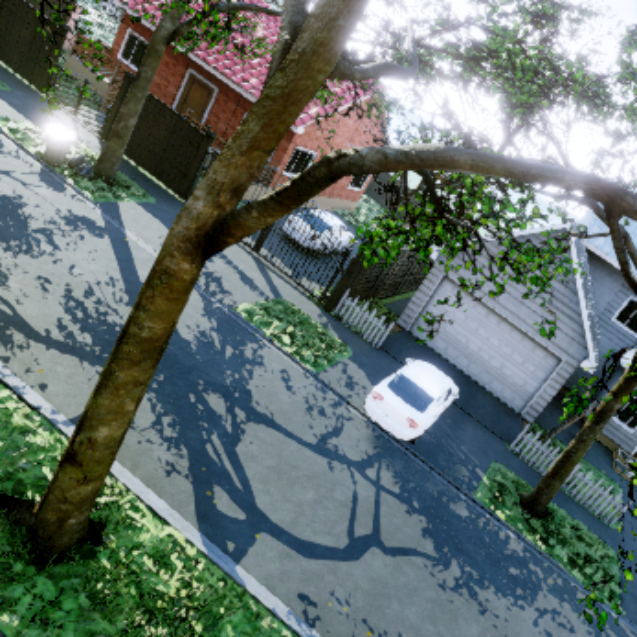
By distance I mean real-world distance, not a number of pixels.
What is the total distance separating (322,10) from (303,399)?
10470 mm

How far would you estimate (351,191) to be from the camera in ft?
113

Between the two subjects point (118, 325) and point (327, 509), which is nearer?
point (327, 509)

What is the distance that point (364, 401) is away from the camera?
1620 centimetres

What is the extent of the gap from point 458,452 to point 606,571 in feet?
16.9

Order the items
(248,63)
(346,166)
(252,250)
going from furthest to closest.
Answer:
(248,63)
(252,250)
(346,166)

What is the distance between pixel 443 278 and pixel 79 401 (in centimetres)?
1295

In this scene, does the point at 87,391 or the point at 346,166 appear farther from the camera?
the point at 87,391

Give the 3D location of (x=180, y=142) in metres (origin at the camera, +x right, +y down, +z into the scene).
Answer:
(-4.54, -6.02, 22.14)

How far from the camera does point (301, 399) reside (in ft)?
48.2

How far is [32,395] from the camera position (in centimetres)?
1063

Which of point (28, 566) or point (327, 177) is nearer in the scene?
point (327, 177)

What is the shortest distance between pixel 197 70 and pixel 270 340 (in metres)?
16.6

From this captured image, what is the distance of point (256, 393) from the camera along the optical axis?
45.6 feet

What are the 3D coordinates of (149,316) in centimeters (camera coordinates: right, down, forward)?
(-172, 1, 662)

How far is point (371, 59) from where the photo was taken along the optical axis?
6.78 meters

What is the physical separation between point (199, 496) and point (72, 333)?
4559 millimetres

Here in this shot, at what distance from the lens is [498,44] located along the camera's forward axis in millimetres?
9006

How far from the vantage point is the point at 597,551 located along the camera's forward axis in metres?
15.0

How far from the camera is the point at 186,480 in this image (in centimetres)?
1045

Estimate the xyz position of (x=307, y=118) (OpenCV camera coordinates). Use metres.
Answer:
(-0.23, -8.31, 25.92)

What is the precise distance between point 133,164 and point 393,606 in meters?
18.7

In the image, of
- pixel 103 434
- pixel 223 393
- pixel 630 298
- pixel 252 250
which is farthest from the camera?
pixel 630 298
